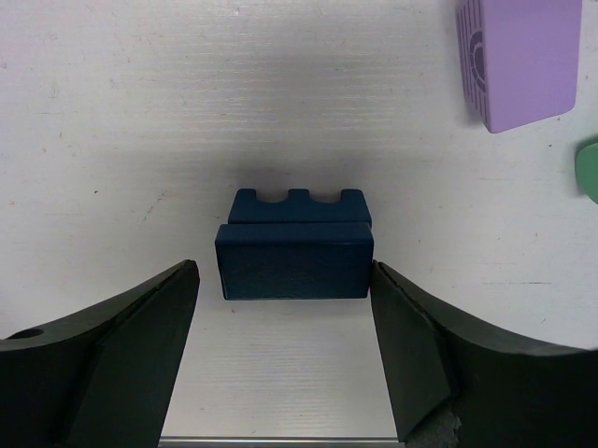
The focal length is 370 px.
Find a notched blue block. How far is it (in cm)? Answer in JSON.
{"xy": [299, 200], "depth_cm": 16.4}
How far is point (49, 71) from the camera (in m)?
0.144
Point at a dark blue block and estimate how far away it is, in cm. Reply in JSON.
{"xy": [294, 262], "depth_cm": 14.3}
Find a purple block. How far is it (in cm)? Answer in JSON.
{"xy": [523, 61], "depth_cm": 12.1}
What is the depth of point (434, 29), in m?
0.138
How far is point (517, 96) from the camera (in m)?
0.128
